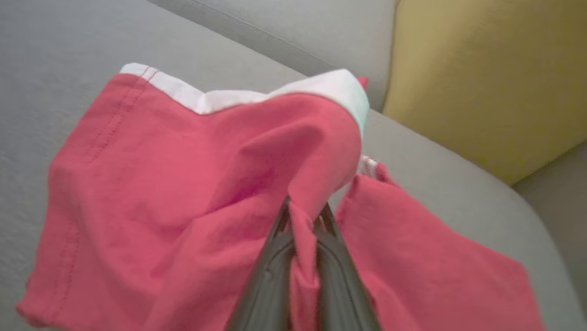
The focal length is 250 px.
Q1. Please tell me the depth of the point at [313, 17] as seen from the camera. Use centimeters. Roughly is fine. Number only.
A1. 57

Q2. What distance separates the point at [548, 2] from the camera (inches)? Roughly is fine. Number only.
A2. 12

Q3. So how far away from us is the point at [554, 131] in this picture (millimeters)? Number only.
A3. 386

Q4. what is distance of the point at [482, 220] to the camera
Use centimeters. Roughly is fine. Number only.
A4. 31

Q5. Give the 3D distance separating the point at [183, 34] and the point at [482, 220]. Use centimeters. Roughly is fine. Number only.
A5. 46

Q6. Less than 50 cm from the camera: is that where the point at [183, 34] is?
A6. yes

